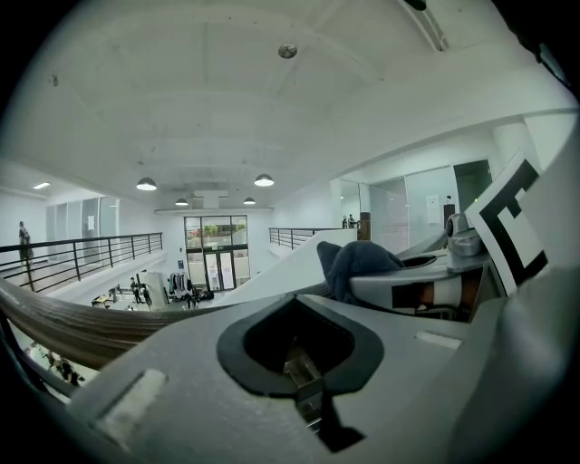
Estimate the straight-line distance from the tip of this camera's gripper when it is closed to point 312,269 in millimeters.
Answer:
1871

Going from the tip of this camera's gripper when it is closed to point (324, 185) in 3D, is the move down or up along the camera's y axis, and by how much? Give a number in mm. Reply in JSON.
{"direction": "up", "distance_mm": 1252}

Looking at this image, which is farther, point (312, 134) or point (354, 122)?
point (312, 134)

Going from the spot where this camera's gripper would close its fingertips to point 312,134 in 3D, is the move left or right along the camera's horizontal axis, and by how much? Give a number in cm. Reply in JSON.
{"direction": "right", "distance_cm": 52.7}

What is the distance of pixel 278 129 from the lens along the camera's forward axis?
9.906 ft

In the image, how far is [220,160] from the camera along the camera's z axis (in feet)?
13.201

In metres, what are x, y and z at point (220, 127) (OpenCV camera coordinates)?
(-1.734, -2.480, 2.657)

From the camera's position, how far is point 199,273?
655.1 centimetres

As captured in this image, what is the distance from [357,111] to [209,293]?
9221 mm

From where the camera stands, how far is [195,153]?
3.373 m

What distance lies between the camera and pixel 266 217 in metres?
7.964

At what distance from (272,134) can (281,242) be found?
14.639 ft

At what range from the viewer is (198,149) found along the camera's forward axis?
322.3cm

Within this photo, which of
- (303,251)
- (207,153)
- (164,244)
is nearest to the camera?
(303,251)

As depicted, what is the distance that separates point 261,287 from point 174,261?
23.426ft

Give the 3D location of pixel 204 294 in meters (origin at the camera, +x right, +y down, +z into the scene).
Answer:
(-4.723, 3.532, 6.249)

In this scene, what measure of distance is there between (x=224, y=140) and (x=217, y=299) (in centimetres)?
716.2

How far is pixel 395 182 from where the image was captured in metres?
3.245

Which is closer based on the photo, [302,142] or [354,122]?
[354,122]

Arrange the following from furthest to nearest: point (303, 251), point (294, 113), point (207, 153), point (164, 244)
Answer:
point (164, 244) > point (207, 153) > point (294, 113) > point (303, 251)

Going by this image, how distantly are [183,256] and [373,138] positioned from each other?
8674mm

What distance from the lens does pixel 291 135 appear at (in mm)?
3276

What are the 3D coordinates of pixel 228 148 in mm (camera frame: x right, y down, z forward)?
(-1858, -2386, 3480)

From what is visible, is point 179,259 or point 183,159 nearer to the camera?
point 183,159

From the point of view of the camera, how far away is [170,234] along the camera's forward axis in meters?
5.700

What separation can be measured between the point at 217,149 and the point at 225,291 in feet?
23.754

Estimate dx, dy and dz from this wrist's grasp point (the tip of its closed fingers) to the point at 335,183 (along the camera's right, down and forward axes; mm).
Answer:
(1123, -1252, 3285)
